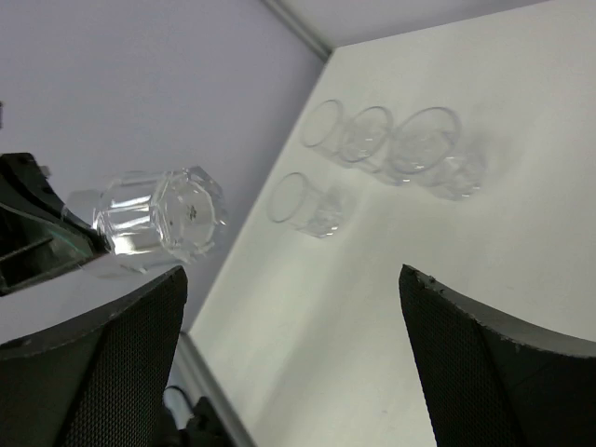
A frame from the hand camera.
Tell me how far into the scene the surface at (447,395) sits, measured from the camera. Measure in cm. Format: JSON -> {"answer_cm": 10.1}
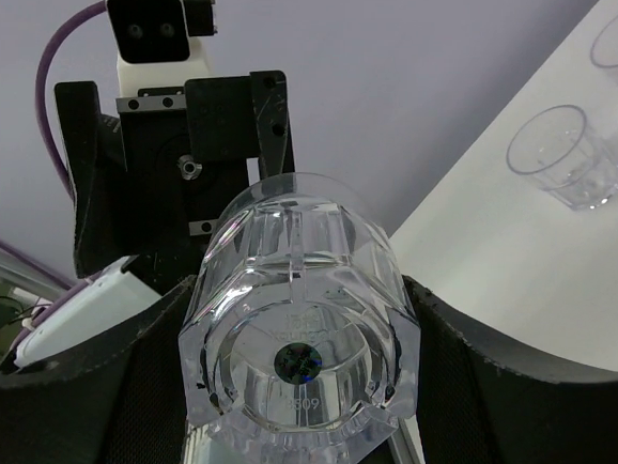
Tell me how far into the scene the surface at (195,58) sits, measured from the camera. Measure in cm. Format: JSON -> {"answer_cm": 25.8}
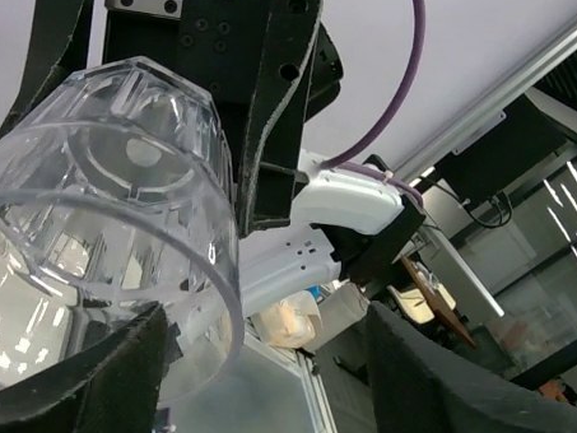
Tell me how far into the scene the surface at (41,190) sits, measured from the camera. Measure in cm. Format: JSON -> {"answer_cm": 10.9}
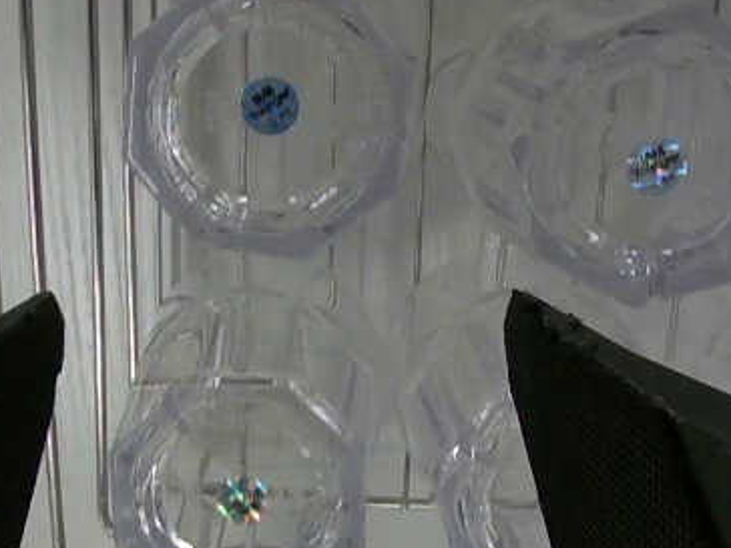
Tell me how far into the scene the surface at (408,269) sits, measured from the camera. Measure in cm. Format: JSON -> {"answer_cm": 29.9}
